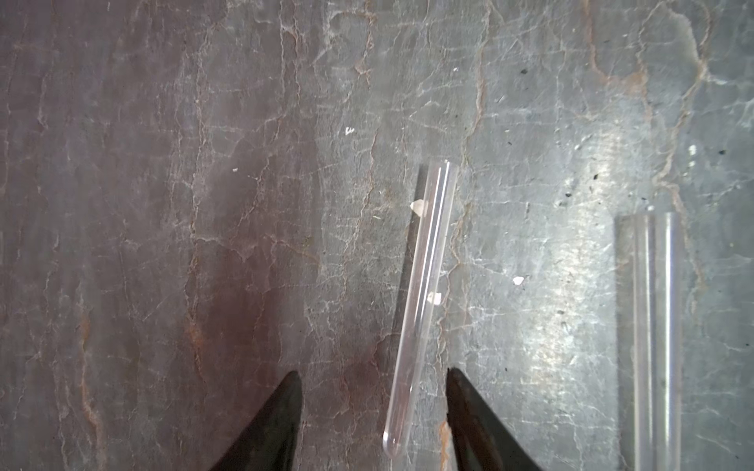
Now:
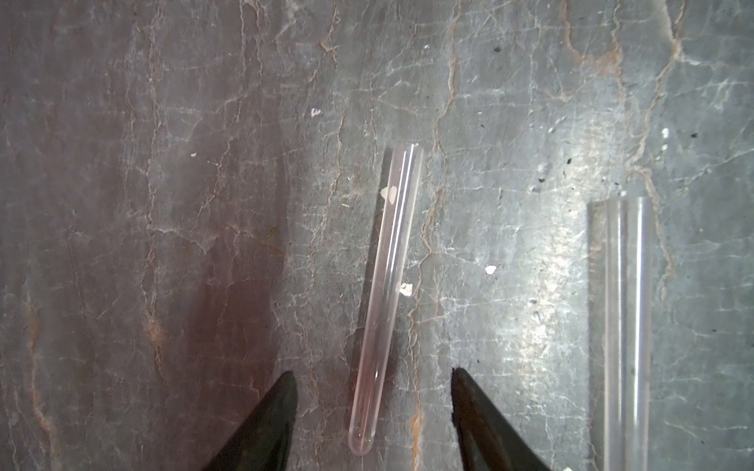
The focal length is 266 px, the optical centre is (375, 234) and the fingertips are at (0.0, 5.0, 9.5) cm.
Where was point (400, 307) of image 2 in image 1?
[429, 315]
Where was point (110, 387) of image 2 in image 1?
[153, 385]
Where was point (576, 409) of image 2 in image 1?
[605, 419]
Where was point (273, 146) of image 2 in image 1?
[309, 161]
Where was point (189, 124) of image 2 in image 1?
[231, 141]
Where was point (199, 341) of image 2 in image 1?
[236, 344]
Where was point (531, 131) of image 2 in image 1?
[557, 148]
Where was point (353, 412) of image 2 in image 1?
[388, 416]
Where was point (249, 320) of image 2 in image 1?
[284, 325]
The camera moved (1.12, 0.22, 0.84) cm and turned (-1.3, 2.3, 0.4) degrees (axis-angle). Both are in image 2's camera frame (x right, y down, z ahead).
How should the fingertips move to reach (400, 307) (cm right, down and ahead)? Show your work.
Same point in image 1: (429, 315)
Lens distortion: small
Corrected for the turn = (429, 315) rotated by (1.3, -2.3, -0.4) degrees = (418, 308)
Disparity in x = 418 - 400 = 18 px
Pixels from centre = 418 - 375 = 43 px
Depth = (focal length · move right - pixels from centre · move ahead) / disparity = (266 · 1.12 - 43 · 0.84) / 18 = (297.92 - 36.12) / 18 = 261.8 / 18 = 14.5 cm
Right of the camera ≈ 1.4 cm
Down from the camera ≈ 3.8 cm
Offset = (right, down, depth) - fingertips = (1.4, 3.8, 14.5) - (0.0, 5.0, 9.5) = (1.4, -1.2, 5.0) cm
Between the fingers? no
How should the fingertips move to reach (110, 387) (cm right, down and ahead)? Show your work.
Same point in image 1: (153, 385)
Lens distortion: small
Corrected for the turn = (153, 385) rotated by (1.3, -2.3, -0.4) degrees = (138, 384)
Disparity in x = 138 - 110 = 28 px
Pixels from centre = 138 - 375 = -237 px
Depth = (focal length · move right - pixels from centre · move ahead) / disparity = (266 · 1.12 - (-237) · 0.84) / 28 = (297.92 - (-199.08)) / 28 = 497 / 28 = 17.8 cm
Right of the camera ≈ -17.8 cm
Down from the camera ≈ 9.7 cm
Offset = (right, down, depth) - fingertips = (-17.8, 9.7, 17.8) - (0.0, 5.0, 9.5) = (-17.8, 4.7, 8.3) cm
Between the fingers? no
